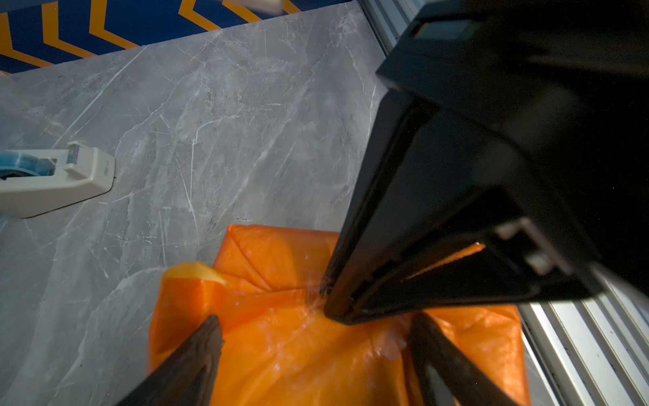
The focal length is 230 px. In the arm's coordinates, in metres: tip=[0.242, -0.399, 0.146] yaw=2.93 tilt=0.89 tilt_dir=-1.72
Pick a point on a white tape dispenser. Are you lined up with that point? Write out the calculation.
White tape dispenser: at (52, 179)
Going straight down, the gripper lands at: (318, 327)
Error right in the image: about -0.305 m
Error up in the image: about 0.129 m
Image right, in the arm's axes = (cos(yaw), sin(yaw)) = (cos(2.93), sin(2.93)) = (-0.978, 0.210)
Image up, in the arm's axes = (-sin(yaw), cos(yaw)) = (-0.210, -0.978)
Move = error right * image right + error up * image up = -0.305 * (-0.978, 0.210) + 0.129 * (-0.210, -0.978) = (0.271, -0.190) m
Goal = tip + move = (0.242, -0.399) + (0.271, -0.190) = (0.513, -0.589) m
Distance to move = sqrt(0.271^2 + (-0.190)^2) = 0.331 m
Lined up (within 0.02 m)? 0.331 >= 0.02, so no
